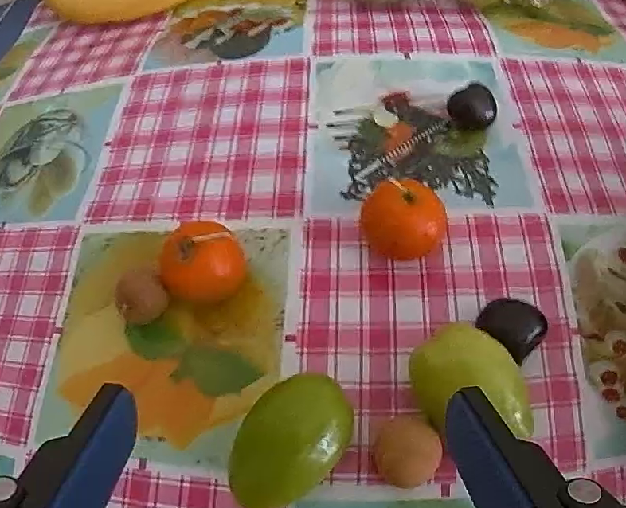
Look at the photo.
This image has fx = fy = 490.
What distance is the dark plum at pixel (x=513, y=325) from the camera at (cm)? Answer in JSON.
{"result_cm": 18}
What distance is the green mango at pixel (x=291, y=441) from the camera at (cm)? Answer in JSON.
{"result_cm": 16}
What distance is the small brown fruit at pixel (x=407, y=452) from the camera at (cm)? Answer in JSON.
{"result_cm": 16}
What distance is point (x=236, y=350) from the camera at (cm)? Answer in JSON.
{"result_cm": 21}
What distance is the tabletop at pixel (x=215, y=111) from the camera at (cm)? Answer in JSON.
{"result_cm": 29}
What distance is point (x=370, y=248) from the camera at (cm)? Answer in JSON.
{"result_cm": 23}
